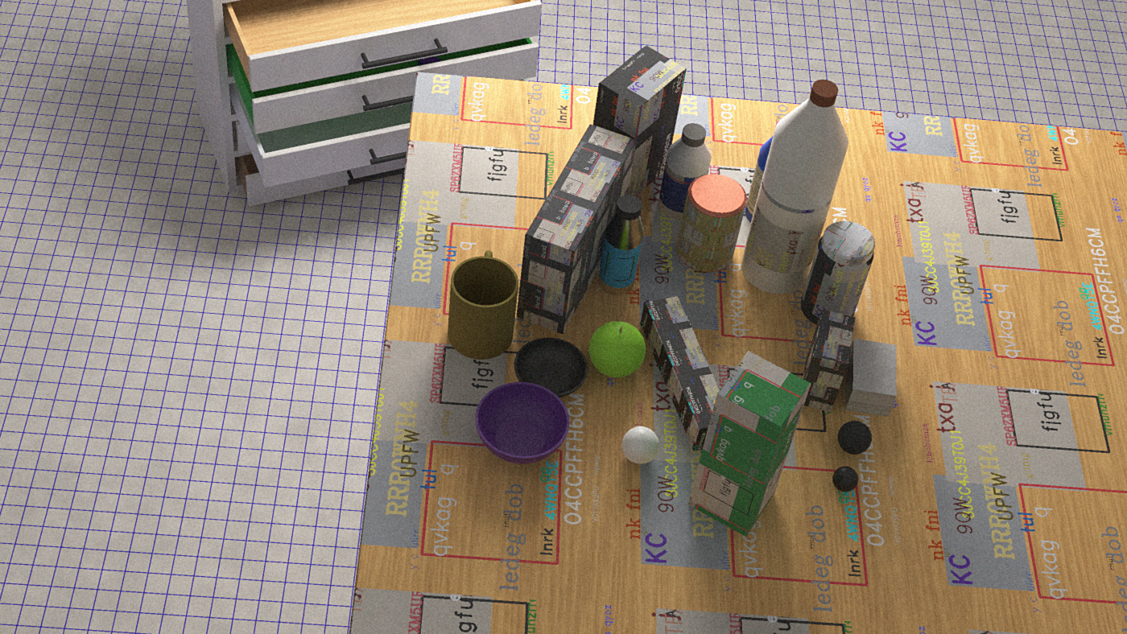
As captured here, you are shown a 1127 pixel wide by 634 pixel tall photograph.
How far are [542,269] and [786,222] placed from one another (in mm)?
304

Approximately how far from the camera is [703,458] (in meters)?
1.86

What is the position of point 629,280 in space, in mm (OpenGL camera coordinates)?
(83, 46, -2111)

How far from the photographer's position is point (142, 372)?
3.10 m

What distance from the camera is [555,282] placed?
201.4 centimetres

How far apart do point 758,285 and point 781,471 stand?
319mm

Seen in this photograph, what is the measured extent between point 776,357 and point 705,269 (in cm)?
15.4

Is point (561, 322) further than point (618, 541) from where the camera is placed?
Yes

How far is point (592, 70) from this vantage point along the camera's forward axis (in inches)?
147.35

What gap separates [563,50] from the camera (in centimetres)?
377.7

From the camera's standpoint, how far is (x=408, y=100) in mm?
3121

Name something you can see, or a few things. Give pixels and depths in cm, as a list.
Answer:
- block [871, 377]: 202.4 cm
- ball [845, 479]: 194.3 cm

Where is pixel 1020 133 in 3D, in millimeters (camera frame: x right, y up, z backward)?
(643, 259, -2389)

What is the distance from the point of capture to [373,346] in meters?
3.19

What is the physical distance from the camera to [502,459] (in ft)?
6.30

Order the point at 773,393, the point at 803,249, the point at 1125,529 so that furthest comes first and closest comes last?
the point at 803,249 → the point at 1125,529 → the point at 773,393

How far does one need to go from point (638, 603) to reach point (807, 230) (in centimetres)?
51.7
